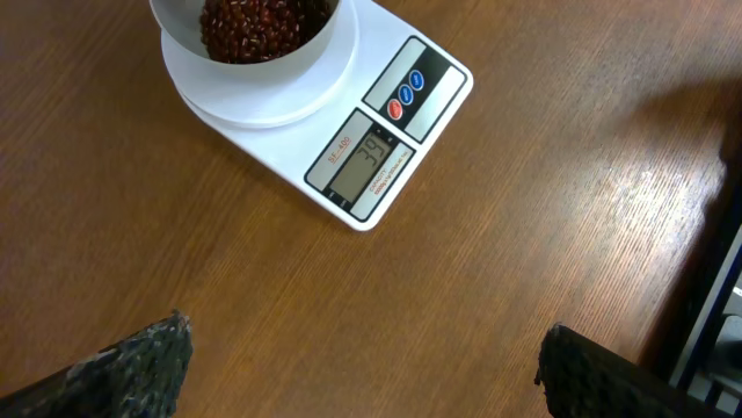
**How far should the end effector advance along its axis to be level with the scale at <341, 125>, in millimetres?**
About 207 millimetres along the axis.

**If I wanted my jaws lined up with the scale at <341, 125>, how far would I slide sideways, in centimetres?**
That's 2 centimetres to the left.

